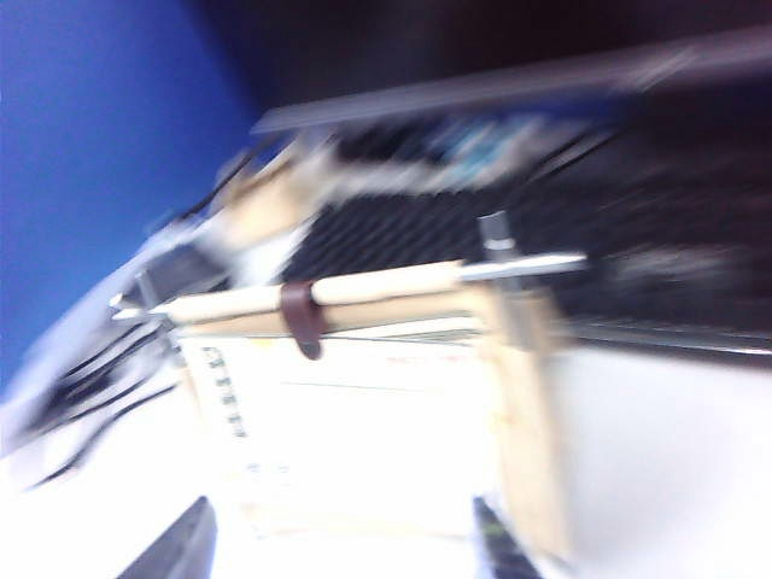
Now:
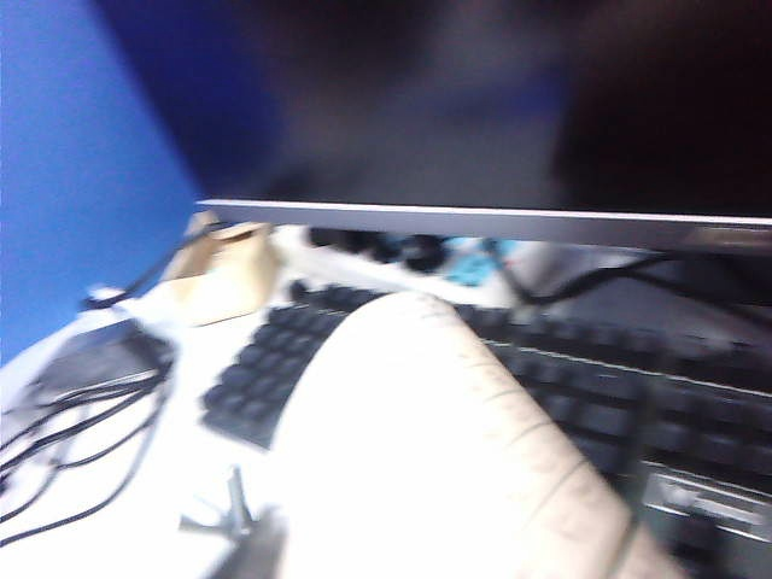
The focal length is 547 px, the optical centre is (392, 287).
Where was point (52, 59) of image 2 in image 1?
[107, 23]
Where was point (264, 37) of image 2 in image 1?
out of view
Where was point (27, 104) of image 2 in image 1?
[90, 62]
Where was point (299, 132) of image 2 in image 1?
[348, 38]
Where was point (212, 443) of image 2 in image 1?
hidden
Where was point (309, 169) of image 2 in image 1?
[355, 69]
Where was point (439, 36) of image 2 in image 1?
out of view
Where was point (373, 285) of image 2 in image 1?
[398, 185]
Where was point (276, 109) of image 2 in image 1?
[330, 21]
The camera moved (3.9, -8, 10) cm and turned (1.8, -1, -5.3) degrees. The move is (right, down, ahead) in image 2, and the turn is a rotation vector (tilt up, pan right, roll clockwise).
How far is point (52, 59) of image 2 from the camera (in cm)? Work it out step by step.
Same point in image 1: (107, 23)
Lens distortion: small
Corrected for the turn = (107, 23) rotated by (-1.8, 1, 5.3) degrees = (147, 22)
Shift in x = 147 - 52 = 95 px
Pixels from centre = 147 - 392 = -245 px
Depth = (focal length · move right - pixels from centre · move ahead) / shift = (547 · 3.9 - (-245) · 10) / 95 = (2133.3 - (-2450)) / 95 = 4583.3 / 95 = 48.2 cm
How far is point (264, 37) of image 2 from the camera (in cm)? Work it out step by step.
Same point in image 1: out of view, so can't triangulate
Estimated depth ≈ 24.5 cm
